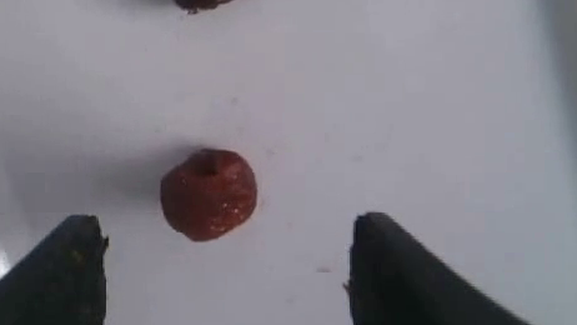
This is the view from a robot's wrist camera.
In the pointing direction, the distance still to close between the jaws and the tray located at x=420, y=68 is 5.2 centimeters.
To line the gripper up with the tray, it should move 5.1 centimeters right and 2.2 centimeters up.
